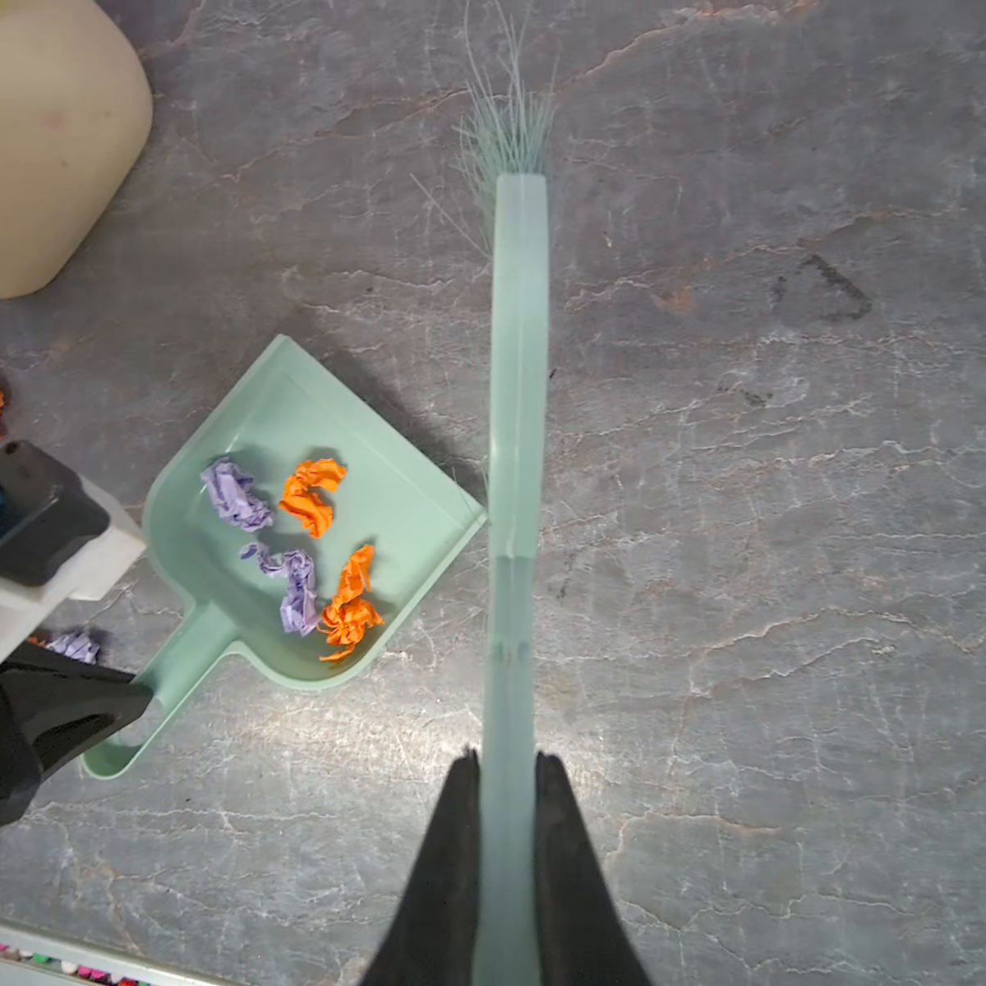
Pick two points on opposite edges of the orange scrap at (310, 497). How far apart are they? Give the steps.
Real size ≈ 3.5 cm
Edges: (302, 523), (323, 460)
Size in the image = √((323 − 302)² + (523 − 460)²) = 66 px
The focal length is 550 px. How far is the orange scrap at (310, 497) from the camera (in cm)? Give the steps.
Depth = focal length × real size ÷ size in the image = 550 × 3.5 ÷ 66 = 29.2 cm
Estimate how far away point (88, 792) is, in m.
0.344
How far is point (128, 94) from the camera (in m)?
0.326
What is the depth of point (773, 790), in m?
0.290
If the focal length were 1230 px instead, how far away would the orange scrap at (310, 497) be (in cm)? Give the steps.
Depth = focal length × real size ÷ size in the image = 1230 × 3.5 ÷ 66 = 65.2 cm
